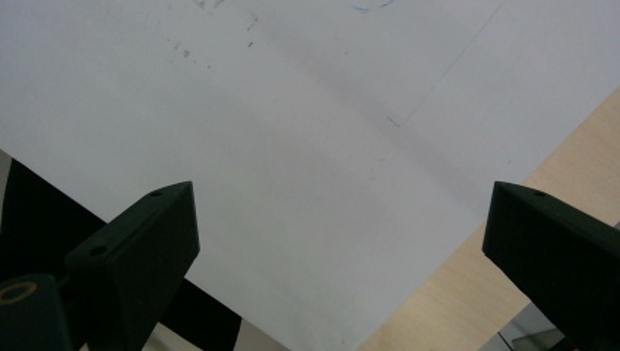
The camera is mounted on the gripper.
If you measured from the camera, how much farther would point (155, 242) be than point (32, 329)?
1.0 inches

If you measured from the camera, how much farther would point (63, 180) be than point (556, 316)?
10.2 inches

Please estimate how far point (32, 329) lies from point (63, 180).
14.2 inches

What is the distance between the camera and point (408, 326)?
14.7 inches

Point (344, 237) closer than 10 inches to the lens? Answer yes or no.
no

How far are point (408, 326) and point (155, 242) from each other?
14.8 inches

